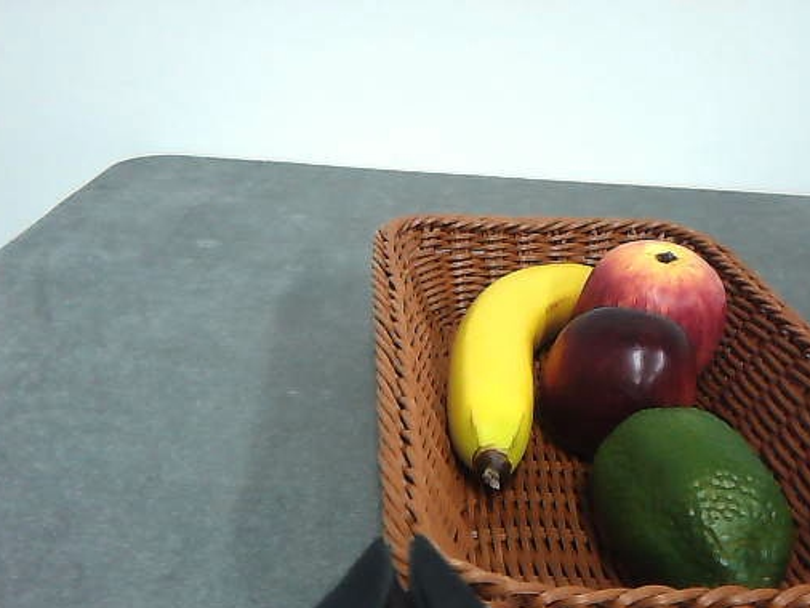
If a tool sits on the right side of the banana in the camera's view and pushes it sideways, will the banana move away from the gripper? no
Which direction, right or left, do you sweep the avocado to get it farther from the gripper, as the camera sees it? right
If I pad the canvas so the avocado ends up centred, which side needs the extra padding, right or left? right
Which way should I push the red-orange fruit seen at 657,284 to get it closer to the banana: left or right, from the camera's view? left
